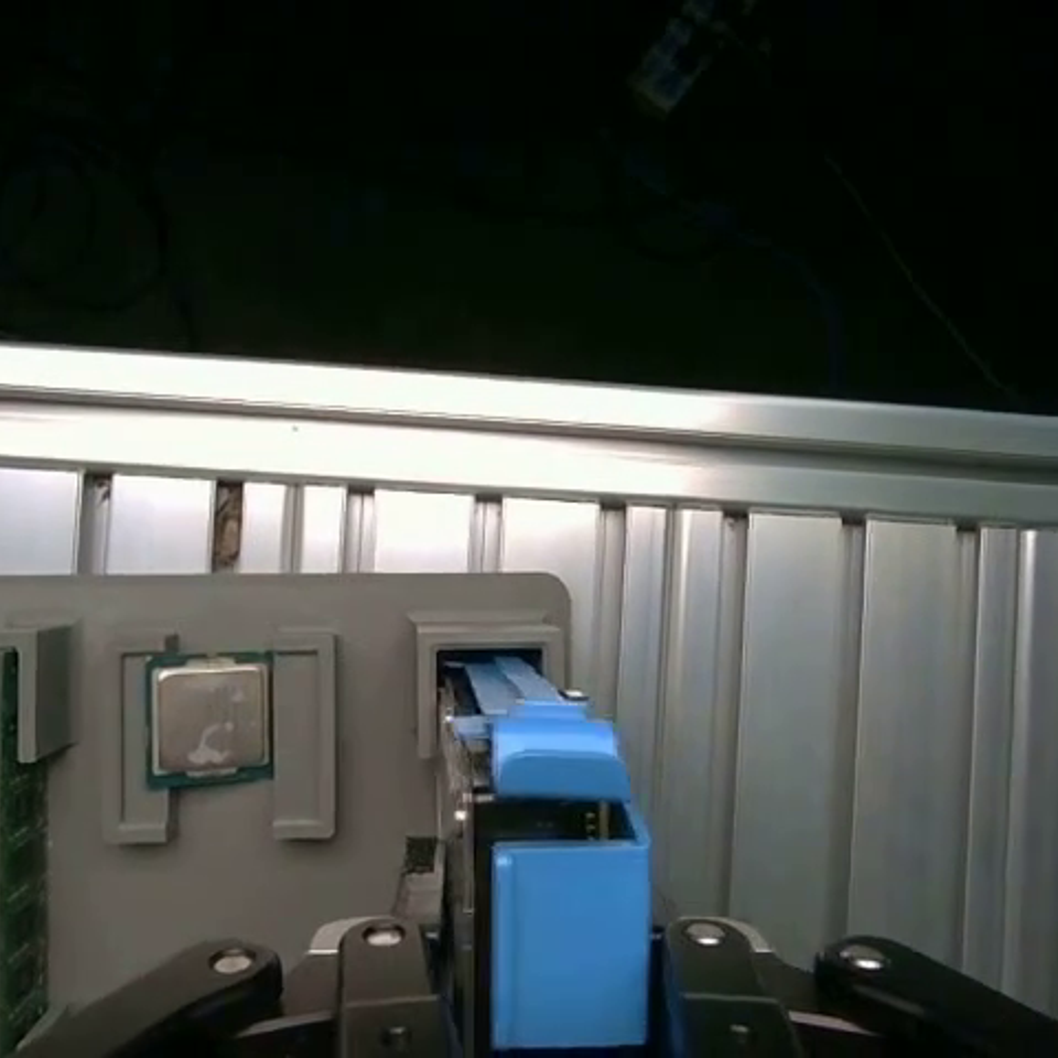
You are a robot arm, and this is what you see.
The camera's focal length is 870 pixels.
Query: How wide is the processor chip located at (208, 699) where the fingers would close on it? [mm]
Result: Around 33mm across.
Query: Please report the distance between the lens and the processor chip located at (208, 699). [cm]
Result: The camera is 24.9cm from the processor chip located at (208, 699).
